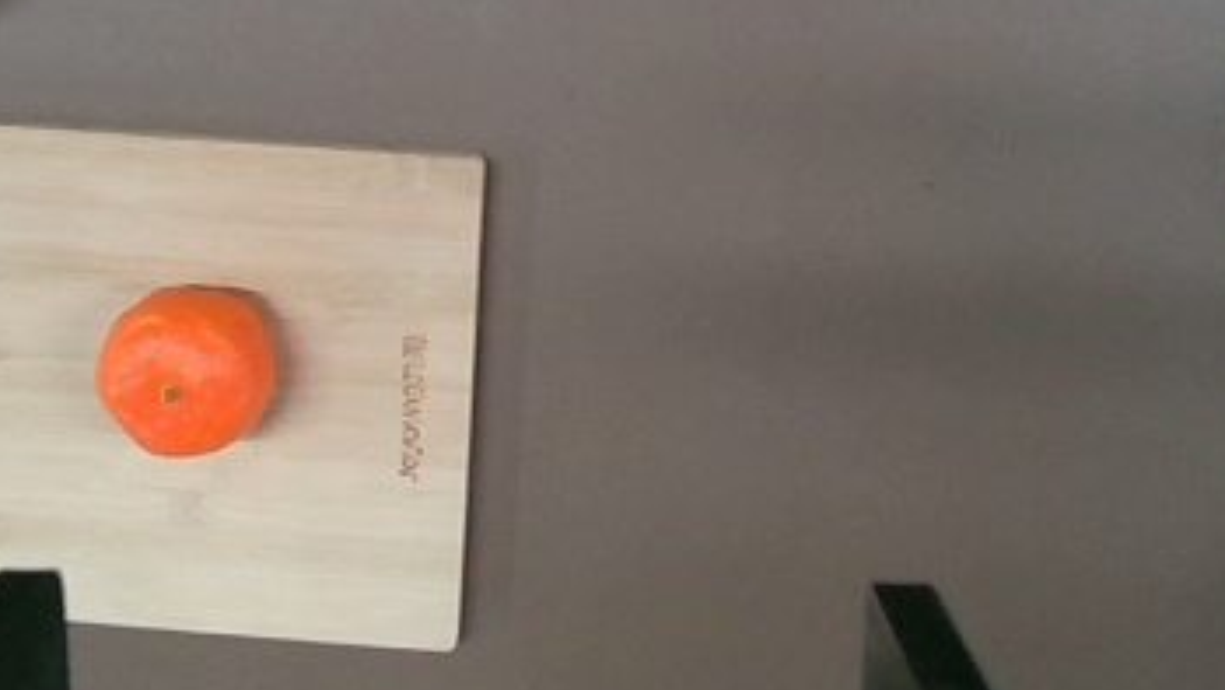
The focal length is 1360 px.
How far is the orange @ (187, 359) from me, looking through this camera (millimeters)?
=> 567 mm
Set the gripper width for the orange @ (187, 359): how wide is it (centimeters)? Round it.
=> 7 cm
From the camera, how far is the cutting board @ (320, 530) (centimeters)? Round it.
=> 64 cm
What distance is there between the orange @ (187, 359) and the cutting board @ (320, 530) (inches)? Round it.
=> 5 in
